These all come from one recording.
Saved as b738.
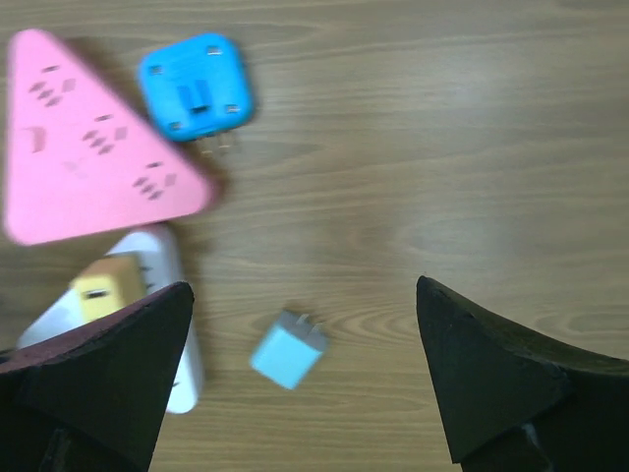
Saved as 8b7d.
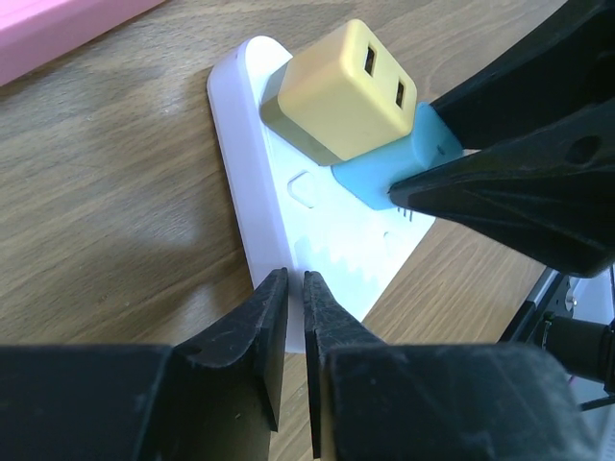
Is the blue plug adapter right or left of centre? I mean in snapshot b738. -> Left
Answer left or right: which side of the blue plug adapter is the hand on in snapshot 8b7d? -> Left
